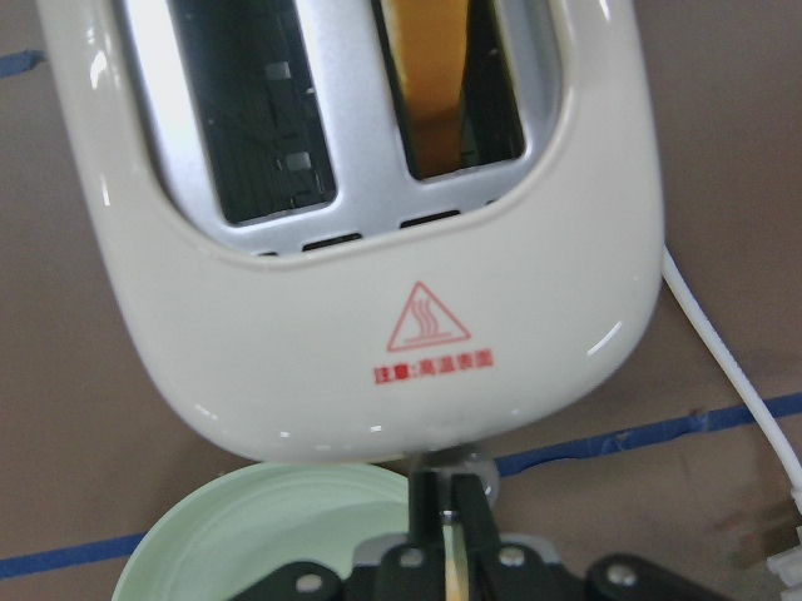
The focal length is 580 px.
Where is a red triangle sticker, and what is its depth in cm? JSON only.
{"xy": [427, 324], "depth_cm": 12.4}
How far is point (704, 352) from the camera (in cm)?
27.6
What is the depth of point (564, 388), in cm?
12.7
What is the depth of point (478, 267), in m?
0.124
